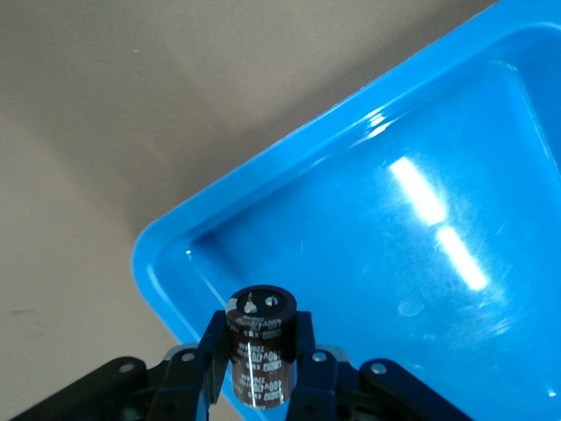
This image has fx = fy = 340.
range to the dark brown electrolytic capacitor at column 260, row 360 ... 13.3 cm.
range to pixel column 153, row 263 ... 19.5 cm.
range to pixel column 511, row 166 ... 19.0 cm.
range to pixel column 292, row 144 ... 16.7 cm.
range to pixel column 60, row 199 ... 22.1 cm.
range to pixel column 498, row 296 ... 21.6 cm.
